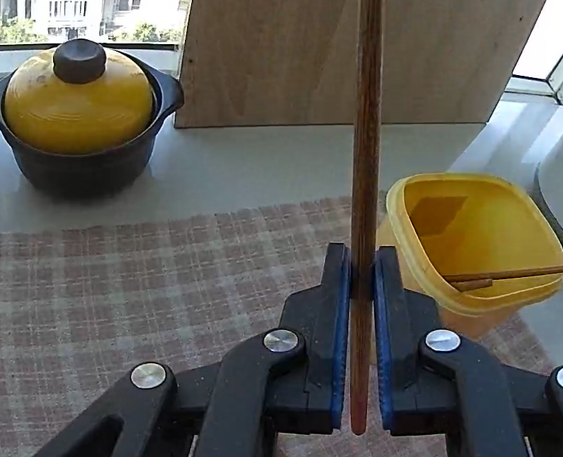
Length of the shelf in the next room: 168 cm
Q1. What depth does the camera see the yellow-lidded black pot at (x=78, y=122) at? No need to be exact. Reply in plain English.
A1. Somewhere near 313 millimeters.

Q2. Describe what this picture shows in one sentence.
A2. A black gripper holds a long brown wooden stick upright over a checked cloth, with a yellow-lidded dark pot on the left and a yellow container holding sticks on the right.

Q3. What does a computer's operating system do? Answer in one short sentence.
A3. It manages the computer's hardware and lets other programs run.

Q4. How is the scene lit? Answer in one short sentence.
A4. It is lit by bright daylight coming in from outside.

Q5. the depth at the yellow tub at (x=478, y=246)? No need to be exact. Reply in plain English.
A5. Estimated at 358 millimeters.

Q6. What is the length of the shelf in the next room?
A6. 168 cm

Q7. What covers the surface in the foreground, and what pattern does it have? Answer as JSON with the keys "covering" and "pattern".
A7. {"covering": "cloth", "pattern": "checked"}

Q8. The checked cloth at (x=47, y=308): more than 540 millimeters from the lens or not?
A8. No.

